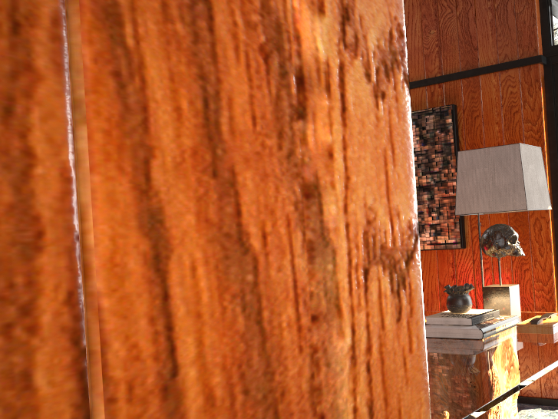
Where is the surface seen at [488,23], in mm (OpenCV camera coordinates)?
(1231, -1092, 3961)

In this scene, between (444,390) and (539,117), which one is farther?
(539,117)

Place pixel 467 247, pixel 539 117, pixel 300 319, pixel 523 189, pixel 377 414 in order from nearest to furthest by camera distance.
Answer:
pixel 300 319 → pixel 377 414 → pixel 523 189 → pixel 539 117 → pixel 467 247

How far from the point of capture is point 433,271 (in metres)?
4.20

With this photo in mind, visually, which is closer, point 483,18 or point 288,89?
point 288,89

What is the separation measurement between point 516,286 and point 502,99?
144cm

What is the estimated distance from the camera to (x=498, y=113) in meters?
3.93

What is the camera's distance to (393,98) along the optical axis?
0.25 meters

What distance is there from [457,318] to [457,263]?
5.41 ft

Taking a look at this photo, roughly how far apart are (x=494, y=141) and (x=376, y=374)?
155 inches

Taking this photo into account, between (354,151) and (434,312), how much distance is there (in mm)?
3141

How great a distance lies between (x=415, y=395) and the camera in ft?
0.82

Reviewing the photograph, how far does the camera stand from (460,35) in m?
4.08

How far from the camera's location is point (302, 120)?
0.21m

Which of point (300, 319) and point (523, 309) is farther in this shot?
point (523, 309)

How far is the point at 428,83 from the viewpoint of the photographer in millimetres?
4191

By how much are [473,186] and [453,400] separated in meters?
1.44

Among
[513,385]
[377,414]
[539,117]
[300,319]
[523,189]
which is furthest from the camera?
[539,117]

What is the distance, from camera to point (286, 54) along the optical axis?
20 cm

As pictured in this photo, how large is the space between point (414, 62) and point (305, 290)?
4.27 m

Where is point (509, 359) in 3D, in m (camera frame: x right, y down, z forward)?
(0.69, 0.45, 2.00)

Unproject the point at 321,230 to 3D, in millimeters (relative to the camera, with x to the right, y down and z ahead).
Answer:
(13, 7, 212)

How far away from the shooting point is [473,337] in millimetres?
2397
